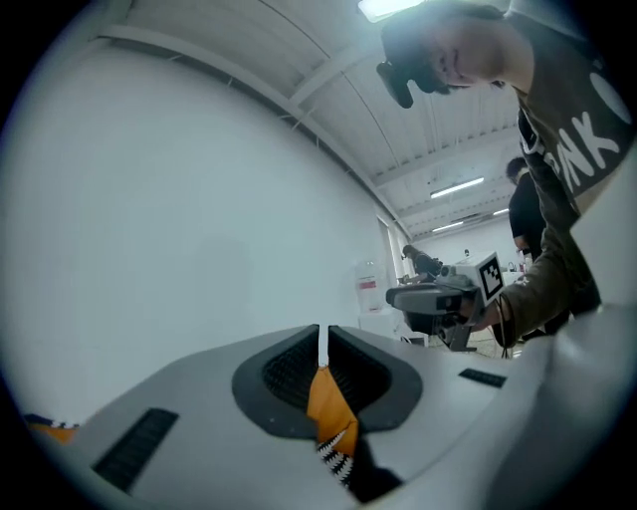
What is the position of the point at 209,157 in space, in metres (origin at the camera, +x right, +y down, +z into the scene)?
(-0.581, -0.513, 0.613)

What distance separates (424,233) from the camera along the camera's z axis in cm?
510.3

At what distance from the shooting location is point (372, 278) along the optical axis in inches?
48.39

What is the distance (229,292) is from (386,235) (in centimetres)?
360.0

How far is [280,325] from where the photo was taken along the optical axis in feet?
2.41

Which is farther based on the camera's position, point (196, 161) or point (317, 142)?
point (317, 142)

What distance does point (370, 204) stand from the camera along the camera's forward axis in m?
2.48

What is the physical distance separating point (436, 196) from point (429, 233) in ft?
10.53

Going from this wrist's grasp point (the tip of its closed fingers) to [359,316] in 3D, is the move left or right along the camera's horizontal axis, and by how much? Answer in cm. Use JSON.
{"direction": "right", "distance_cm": 35.7}

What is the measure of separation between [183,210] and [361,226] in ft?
5.86

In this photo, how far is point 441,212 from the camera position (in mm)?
3695

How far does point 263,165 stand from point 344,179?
1.28m

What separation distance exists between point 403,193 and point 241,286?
11.075 ft

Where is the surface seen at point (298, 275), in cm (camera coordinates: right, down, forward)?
(-12.9, 13.0, 91.4)

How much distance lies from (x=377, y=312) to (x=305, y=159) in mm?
1519

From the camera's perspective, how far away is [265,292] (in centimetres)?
72.4

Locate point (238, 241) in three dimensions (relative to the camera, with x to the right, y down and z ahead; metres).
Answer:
(-0.391, -0.062, 0.678)

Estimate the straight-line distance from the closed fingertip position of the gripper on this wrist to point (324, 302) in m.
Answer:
0.97

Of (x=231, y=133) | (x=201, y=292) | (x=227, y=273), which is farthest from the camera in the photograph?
(x=231, y=133)

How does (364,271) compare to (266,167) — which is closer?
(266,167)

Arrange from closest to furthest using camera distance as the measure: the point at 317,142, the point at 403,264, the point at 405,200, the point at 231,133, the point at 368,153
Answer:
the point at 231,133 < the point at 317,142 < the point at 368,153 < the point at 405,200 < the point at 403,264

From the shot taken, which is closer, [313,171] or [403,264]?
[313,171]

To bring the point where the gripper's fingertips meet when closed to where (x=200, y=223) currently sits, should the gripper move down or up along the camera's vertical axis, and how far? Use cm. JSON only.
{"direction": "up", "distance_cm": 18.9}

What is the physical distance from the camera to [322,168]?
4.878 feet

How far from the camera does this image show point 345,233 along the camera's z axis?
1.50m

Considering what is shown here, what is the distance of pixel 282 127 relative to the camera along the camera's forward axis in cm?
112.9

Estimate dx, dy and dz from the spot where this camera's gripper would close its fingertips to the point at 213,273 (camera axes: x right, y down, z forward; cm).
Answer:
(-45.6, 2.8, 45.0)
